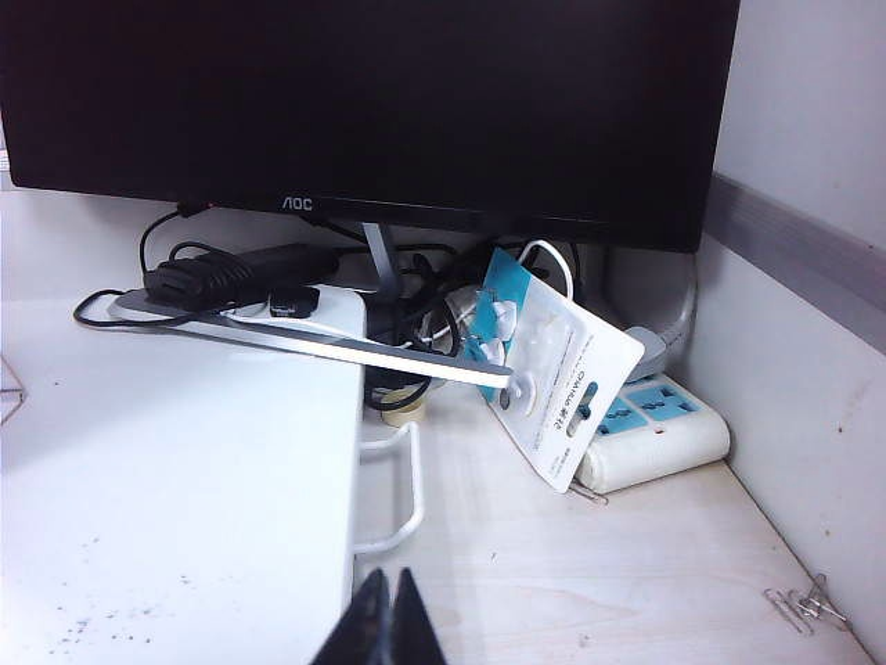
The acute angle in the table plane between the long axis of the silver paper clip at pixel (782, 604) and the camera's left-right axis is 73 deg.
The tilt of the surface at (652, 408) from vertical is 88 deg.
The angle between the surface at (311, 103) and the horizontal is 89 deg.
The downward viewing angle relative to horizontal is 26 deg.
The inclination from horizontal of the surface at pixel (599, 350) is 72 deg.
